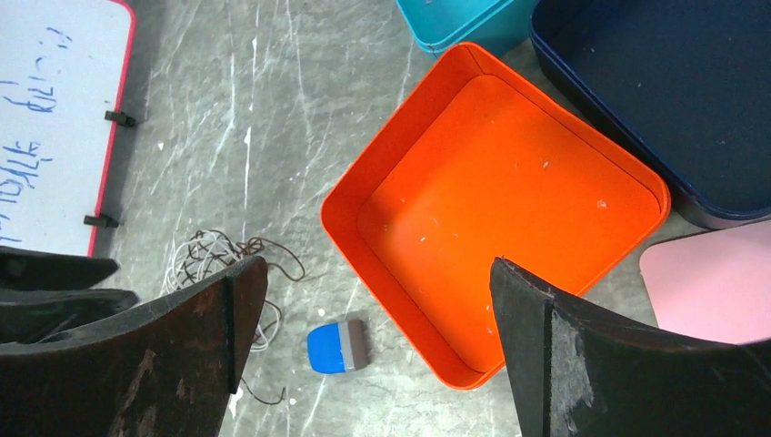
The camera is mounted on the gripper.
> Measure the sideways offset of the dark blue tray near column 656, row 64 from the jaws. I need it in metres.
0.190m right
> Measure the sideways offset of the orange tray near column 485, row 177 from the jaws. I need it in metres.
0.081m right
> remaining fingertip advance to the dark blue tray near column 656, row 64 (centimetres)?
17.6cm
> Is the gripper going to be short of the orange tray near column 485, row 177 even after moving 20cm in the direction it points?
no
